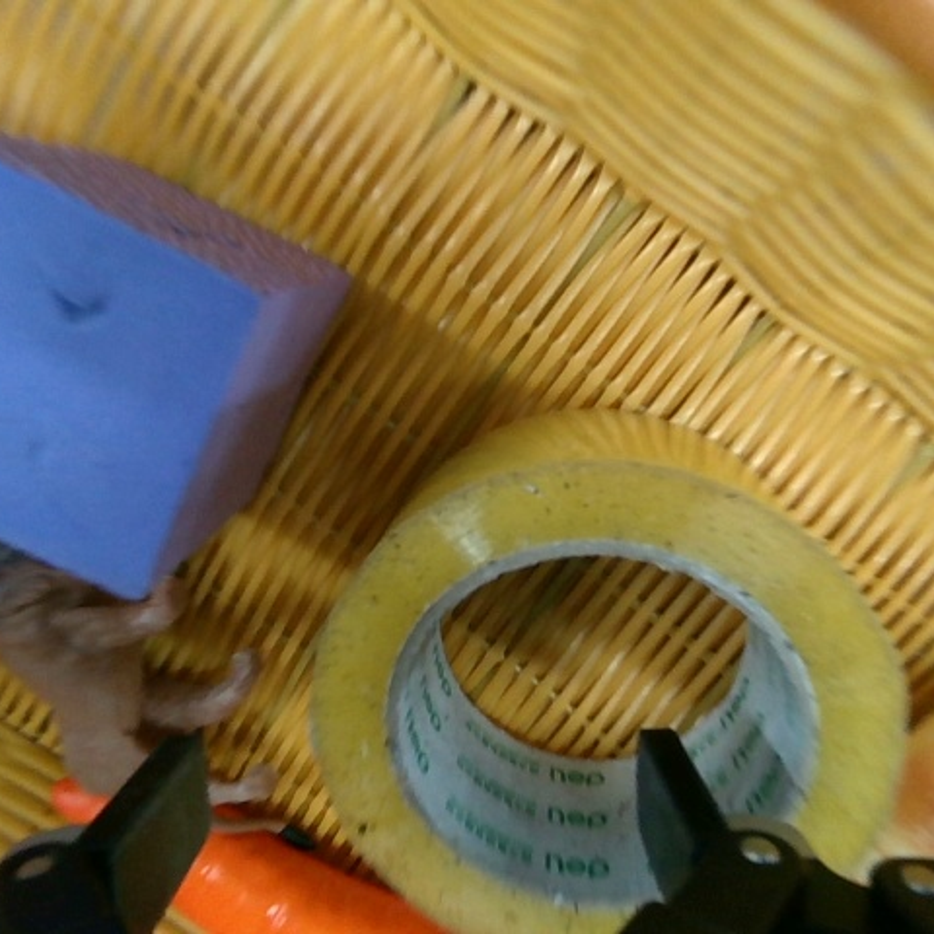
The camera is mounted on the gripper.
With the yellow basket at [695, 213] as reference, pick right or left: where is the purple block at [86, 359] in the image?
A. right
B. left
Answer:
B.
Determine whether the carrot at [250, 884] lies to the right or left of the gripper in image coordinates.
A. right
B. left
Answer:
B.
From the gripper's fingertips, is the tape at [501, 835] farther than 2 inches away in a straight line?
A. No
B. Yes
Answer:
A.
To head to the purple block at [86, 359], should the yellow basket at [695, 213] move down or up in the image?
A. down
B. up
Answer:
A.
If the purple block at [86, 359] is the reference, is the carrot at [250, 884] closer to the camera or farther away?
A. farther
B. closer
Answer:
A.
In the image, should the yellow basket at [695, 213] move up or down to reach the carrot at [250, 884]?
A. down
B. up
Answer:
A.
